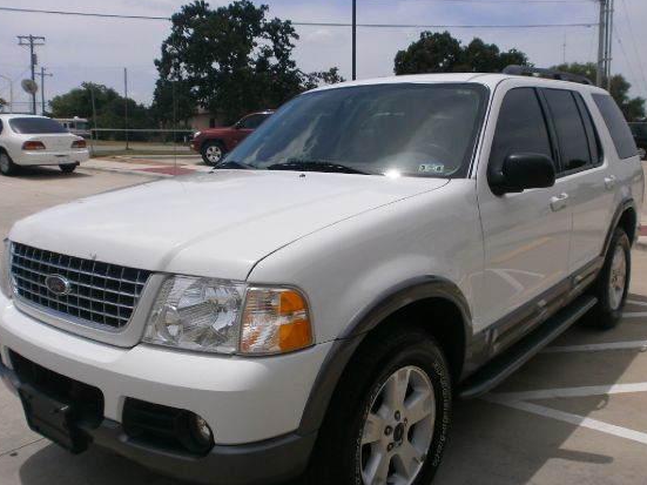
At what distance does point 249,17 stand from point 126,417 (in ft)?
216

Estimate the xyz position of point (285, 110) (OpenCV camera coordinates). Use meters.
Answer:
(-0.24, -0.86, 4.22)

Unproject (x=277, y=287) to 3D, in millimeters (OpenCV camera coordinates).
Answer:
(-145, 142, 2054)

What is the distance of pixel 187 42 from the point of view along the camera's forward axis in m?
63.2

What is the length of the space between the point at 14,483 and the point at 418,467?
1.84 meters

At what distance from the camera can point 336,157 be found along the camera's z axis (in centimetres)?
342

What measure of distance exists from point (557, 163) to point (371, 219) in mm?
1964

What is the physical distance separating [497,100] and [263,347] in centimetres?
203

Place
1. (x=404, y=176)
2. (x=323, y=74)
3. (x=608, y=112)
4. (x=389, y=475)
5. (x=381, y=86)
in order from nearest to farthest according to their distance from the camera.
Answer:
1. (x=389, y=475)
2. (x=404, y=176)
3. (x=381, y=86)
4. (x=608, y=112)
5. (x=323, y=74)

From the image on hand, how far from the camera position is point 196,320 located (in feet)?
6.84

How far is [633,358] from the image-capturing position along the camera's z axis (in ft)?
14.9

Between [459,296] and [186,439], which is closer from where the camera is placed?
[186,439]

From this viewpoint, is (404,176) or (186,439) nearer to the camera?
(186,439)

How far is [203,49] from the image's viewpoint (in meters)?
61.4

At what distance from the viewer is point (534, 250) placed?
11.4 feet

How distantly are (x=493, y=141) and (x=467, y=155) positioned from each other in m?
0.21

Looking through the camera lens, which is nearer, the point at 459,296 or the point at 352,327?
the point at 352,327

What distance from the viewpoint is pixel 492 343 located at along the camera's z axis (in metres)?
3.17

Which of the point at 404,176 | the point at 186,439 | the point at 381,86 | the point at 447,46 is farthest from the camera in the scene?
the point at 447,46

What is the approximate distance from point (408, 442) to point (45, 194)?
1220 cm

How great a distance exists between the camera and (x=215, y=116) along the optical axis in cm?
6377

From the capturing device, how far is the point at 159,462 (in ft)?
6.88

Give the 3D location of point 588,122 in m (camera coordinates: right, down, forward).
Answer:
(1.92, -0.87, 4.63)
